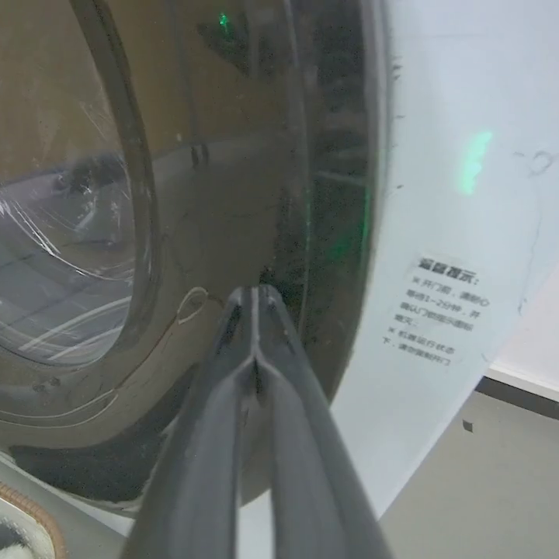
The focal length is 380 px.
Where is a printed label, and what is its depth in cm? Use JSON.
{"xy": [441, 309], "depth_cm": 16.6}
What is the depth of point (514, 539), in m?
0.562
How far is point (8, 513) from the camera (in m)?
0.383
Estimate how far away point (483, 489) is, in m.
0.624
